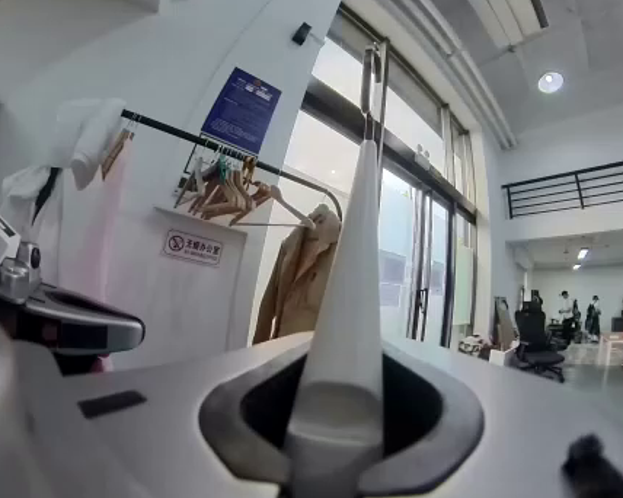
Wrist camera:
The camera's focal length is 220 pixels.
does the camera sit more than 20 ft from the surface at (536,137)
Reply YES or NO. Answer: NO
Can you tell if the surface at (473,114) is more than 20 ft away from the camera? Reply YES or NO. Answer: NO
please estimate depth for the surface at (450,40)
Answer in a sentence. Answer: From the look of it, the surface at (450,40) is 6.8 ft from the camera.
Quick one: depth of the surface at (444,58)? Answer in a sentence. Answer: Along the camera's viewing axis, the surface at (444,58) is 7.8 ft out.
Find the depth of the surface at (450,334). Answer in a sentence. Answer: From the look of it, the surface at (450,334) is 8.3 ft from the camera.
